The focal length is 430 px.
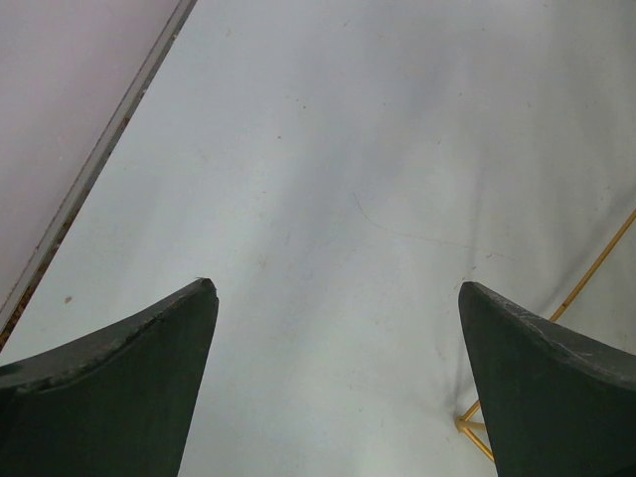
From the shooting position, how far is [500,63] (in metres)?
0.465

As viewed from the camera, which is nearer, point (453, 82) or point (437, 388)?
point (437, 388)

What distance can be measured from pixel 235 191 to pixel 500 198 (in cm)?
25.5

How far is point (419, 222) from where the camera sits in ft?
1.298

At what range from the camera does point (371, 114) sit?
1.423ft

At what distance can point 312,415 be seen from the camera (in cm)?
33.7

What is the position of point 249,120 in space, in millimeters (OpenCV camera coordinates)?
(-67, -116, 426)

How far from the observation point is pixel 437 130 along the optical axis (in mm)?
431

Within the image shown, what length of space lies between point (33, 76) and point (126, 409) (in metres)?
0.372

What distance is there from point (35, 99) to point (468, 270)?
40.1 centimetres

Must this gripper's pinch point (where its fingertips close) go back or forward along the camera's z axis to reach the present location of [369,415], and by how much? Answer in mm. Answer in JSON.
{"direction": "forward", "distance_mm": 189}

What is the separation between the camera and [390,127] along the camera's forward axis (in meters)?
0.430

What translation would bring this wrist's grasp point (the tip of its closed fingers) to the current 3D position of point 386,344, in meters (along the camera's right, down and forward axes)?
(0.052, 0.071, 0.208)

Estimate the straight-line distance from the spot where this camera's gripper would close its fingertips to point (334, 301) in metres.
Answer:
0.222

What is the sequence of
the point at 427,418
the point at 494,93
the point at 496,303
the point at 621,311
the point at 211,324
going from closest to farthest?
the point at 496,303 < the point at 211,324 < the point at 427,418 < the point at 621,311 < the point at 494,93

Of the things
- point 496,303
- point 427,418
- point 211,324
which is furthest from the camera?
point 427,418

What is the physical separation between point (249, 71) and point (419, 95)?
0.179 metres

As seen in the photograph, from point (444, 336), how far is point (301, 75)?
0.297m

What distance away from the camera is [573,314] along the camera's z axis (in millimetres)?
371

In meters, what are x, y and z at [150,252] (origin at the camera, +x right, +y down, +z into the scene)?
(-0.144, 0.012, 0.377)

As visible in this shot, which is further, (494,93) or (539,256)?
(494,93)

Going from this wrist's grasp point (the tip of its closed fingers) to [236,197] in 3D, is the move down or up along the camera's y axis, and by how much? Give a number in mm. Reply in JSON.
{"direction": "up", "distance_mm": 56}

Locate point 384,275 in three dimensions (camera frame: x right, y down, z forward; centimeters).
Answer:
(5.9, 3.3, 37.7)

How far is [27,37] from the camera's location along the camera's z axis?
34.5 centimetres

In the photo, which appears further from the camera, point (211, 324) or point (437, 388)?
point (437, 388)

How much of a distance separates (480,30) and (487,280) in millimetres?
298

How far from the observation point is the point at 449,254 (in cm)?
38.6
